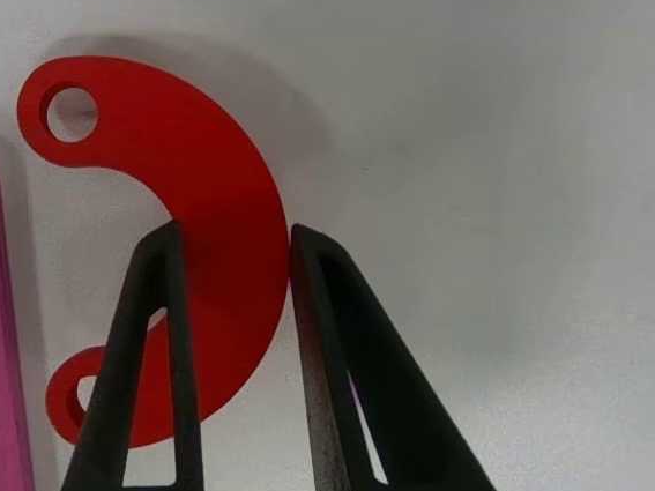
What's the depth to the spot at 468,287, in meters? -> 0.149 m
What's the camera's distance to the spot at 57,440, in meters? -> 0.148 m
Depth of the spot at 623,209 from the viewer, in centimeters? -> 14.8 cm
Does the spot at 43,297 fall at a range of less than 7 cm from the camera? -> No
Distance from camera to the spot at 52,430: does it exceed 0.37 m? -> No
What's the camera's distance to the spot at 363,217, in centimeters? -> 14.3 cm
